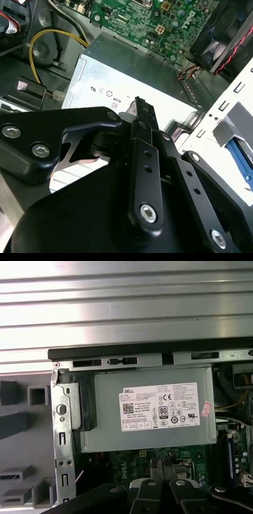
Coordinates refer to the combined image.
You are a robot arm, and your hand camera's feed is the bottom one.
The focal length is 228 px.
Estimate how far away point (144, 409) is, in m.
0.223
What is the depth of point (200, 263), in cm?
38.9
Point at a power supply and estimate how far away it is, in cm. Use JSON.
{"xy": [154, 408], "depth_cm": 22.3}
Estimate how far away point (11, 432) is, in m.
0.325
